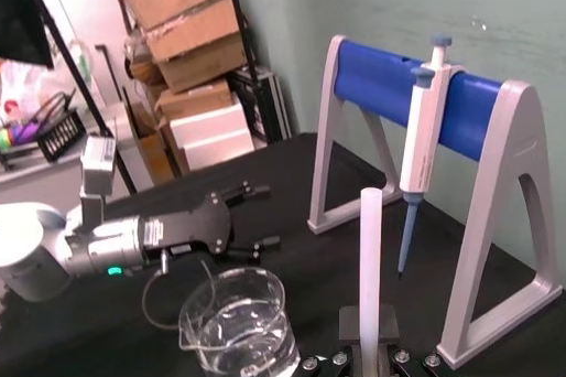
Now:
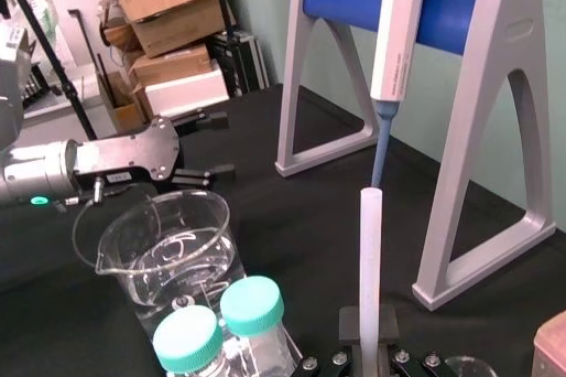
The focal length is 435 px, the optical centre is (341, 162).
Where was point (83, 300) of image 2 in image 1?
[149, 355]
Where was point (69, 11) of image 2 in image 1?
[96, 47]
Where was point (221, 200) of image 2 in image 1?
[277, 279]
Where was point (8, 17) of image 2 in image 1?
[52, 67]
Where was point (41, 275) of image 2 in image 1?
[108, 329]
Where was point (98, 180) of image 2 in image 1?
[164, 252]
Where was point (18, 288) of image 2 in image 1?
[90, 342]
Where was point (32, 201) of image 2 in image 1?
[109, 271]
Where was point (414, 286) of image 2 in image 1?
[438, 346]
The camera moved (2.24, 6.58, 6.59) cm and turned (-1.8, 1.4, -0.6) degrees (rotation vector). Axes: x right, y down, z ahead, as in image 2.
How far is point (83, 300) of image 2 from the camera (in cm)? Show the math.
Same point in image 1: (149, 355)
Lens distortion: small
Without the rotation = (149, 355) rotated by (1.8, -1.4, 0.6) degrees = (137, 339)
Parallax in x = 137 - 83 = 54 px
Pixels from centre = 137 - 341 = -204 px
Depth = (focal length × move right - pixels from centre × move ahead) / parallax = (435 × 2.24 - (-204) × 6.59) / 54 = (974.4 - (-1344.36)) / 54 = 2318.76 / 54 = 42.9 cm
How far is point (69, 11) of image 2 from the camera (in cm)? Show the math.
Same point in image 1: (96, 47)
Lens distortion: small
Without the rotation = (96, 47) rotated by (1.8, -1.4, 0.6) degrees = (81, 28)
Parallax in y = 28 - 11 = 17 px
Pixels from centre = 28 - 162 = -134 px
Depth = (focal length × move down - pixels from centre × move ahead) / parallax = (435 × 6.58 - (-134) × 6.59) / 17 = (2862.3 - (-883.06)) / 17 = 3745.36 / 17 = 220.3 cm
